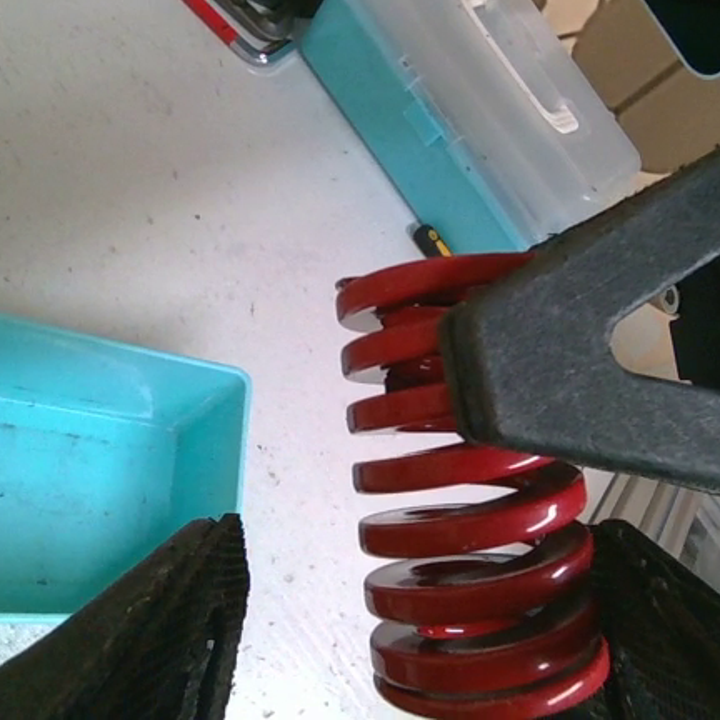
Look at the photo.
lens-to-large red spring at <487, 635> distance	7.7 centimeters
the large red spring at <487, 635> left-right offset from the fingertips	right 0.8 centimeters
